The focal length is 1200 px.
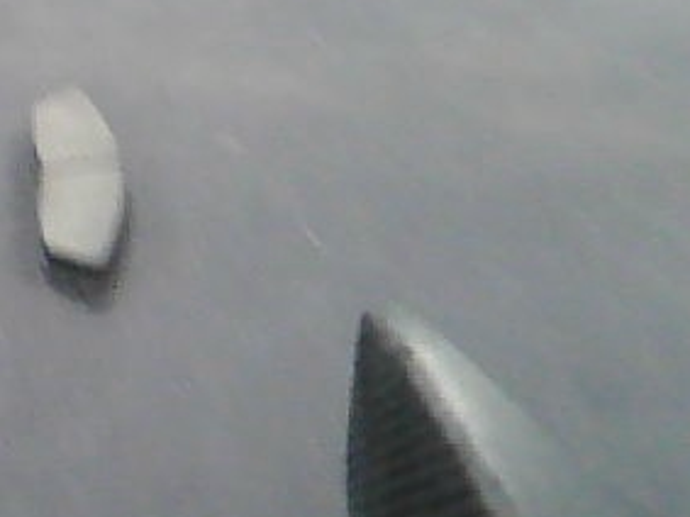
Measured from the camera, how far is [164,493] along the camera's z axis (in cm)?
38.3

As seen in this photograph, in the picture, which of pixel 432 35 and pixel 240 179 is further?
pixel 432 35

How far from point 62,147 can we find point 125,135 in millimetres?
36

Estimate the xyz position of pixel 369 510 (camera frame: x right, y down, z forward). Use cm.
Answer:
(0.2, 2.4, 12.0)

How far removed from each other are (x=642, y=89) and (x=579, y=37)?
42 millimetres

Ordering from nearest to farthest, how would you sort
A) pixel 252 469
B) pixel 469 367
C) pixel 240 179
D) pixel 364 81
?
1. pixel 469 367
2. pixel 252 469
3. pixel 240 179
4. pixel 364 81

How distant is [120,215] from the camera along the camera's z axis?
448mm

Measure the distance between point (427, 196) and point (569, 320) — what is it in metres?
0.074

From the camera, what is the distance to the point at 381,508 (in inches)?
4.56

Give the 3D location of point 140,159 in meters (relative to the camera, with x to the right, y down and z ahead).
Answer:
(-0.083, -0.039, 0.486)

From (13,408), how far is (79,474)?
34mm

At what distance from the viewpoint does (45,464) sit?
385 millimetres

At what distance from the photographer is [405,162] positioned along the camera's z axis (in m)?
0.500

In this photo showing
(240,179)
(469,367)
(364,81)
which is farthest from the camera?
(364,81)

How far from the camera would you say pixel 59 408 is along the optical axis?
0.399m

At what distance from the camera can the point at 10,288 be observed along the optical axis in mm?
431

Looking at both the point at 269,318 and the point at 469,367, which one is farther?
the point at 269,318

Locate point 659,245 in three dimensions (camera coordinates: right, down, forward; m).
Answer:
(0.116, -0.007, 0.480)

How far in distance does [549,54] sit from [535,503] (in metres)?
0.491

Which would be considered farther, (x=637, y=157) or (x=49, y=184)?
(x=637, y=157)

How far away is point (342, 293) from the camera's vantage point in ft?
1.467

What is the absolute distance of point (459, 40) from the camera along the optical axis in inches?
22.18

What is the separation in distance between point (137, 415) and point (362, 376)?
0.946 ft
